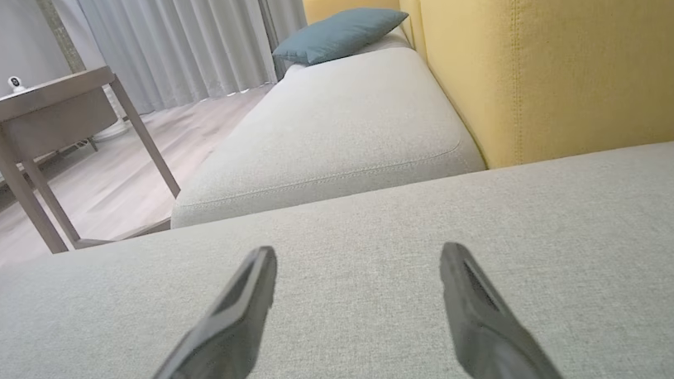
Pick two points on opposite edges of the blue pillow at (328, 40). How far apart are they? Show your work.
True span: about 53.5 cm
Edges: (283, 59), (399, 11)
Span in the image = sqrt((399 - 283)^2 + (59 - 11)^2) = 126 px
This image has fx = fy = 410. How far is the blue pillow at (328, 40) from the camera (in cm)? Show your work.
Depth = focal length * true span / span in the image = 410 * 53.5 / 126 = 174.1 cm
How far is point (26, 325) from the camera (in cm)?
39.5
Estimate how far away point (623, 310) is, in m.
0.247
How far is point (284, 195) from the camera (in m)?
0.673
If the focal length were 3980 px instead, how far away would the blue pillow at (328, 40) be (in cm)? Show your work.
Depth = focal length * true span / span in the image = 3980 * 53.5 / 126 = 1689.9 cm
